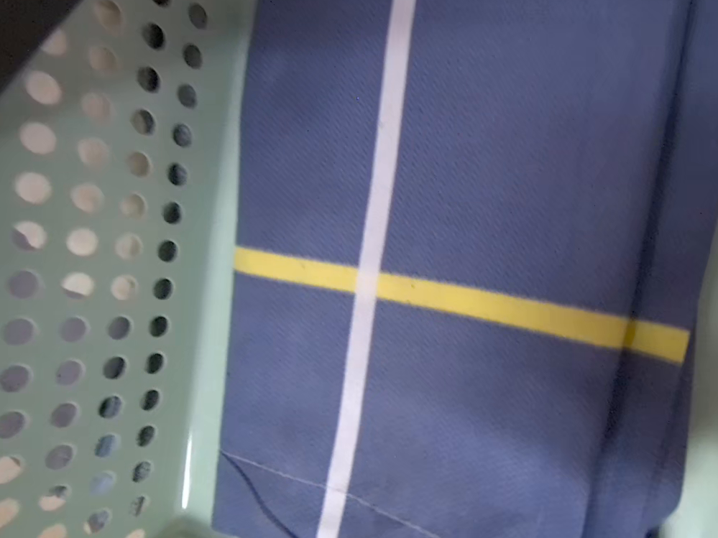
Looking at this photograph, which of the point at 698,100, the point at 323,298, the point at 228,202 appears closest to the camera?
the point at 698,100

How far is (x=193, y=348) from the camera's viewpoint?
0.232m

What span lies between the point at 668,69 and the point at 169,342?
0.208m

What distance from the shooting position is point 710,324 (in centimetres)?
12.2

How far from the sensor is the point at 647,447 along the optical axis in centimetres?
13.2

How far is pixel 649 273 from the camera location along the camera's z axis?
13.0 centimetres

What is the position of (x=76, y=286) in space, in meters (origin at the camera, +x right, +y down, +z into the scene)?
(-0.099, 0.007, 0.208)

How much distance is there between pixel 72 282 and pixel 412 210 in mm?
128

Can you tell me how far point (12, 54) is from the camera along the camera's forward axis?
116 millimetres

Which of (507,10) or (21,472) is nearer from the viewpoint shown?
(507,10)

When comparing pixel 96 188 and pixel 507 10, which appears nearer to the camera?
pixel 507 10

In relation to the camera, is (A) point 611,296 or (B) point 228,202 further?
(B) point 228,202

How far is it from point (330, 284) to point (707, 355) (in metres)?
0.132

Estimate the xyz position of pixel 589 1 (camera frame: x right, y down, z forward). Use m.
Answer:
(0.071, -0.077, 0.143)

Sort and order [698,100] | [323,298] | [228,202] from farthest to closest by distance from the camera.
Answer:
[228,202] → [323,298] → [698,100]

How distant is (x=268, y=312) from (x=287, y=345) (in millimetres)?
15

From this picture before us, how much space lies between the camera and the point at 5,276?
0.184 metres

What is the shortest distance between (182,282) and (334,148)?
8.5 cm

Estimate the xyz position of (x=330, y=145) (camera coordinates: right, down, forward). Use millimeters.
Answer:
(-8, -42, 192)

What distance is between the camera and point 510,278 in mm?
150

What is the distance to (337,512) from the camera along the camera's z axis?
18.7 cm

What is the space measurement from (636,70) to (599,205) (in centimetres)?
3.8

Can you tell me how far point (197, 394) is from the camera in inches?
9.17
